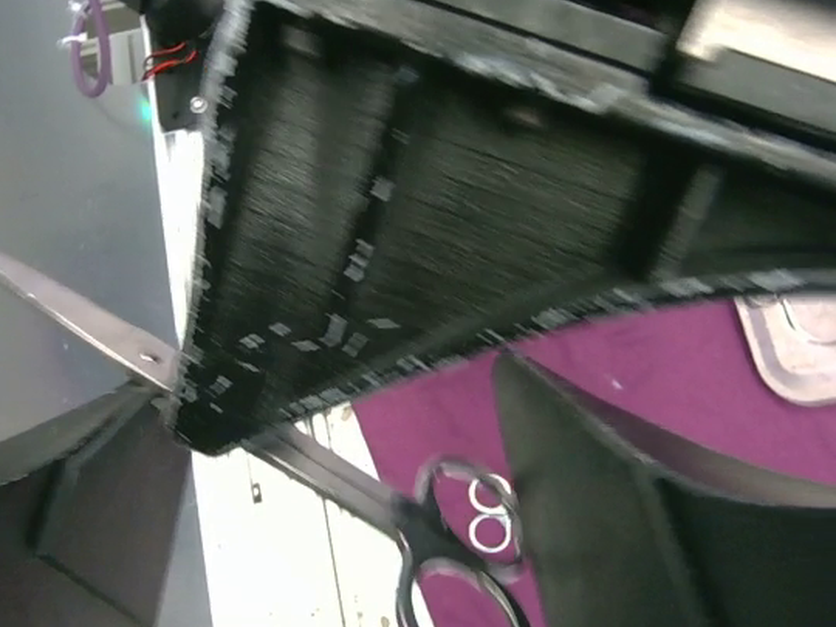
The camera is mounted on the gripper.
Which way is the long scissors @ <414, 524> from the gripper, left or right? Going by the photo, right.
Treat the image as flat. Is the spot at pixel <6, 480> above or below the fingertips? In the image, the spot at pixel <6, 480> is below the fingertips.
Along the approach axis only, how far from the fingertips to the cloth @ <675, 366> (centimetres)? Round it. 15 centimetres more.
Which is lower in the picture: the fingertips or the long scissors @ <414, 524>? The long scissors @ <414, 524> is lower in the picture.
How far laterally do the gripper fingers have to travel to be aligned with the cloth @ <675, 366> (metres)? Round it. Approximately 0.23 metres right.
